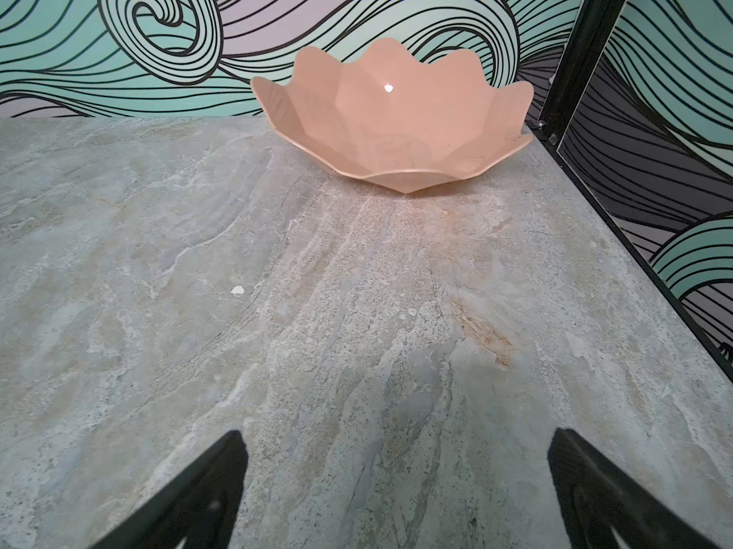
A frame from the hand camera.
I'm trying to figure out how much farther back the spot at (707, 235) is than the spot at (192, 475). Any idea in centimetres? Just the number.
16.2
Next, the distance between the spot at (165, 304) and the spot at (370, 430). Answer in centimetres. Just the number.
15.8
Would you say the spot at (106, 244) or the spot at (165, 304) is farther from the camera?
spot at (106, 244)
